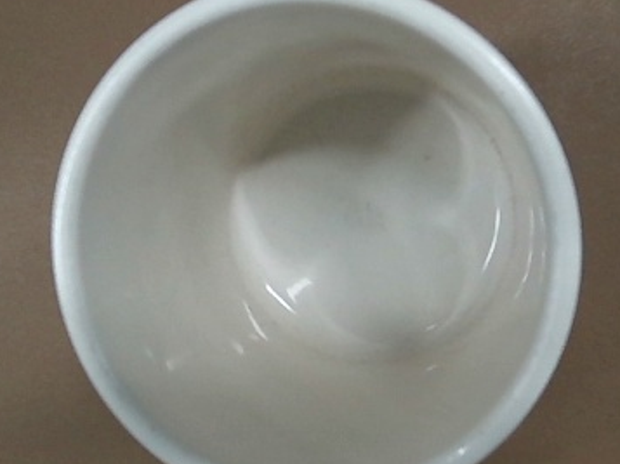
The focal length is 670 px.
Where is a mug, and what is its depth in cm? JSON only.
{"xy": [315, 238], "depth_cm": 20.1}
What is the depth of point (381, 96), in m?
0.20
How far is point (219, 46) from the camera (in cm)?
13.2
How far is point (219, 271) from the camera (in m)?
0.19
